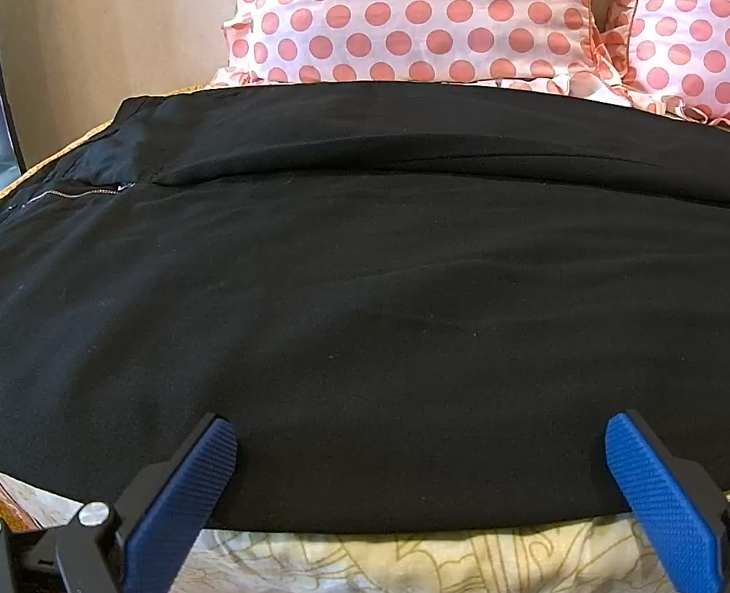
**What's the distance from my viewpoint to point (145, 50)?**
61.8 centimeters

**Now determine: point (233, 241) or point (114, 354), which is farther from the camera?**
point (233, 241)

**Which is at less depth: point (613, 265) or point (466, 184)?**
point (613, 265)

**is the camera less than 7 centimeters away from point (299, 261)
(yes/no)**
no

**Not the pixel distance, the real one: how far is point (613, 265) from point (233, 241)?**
16.5 centimeters

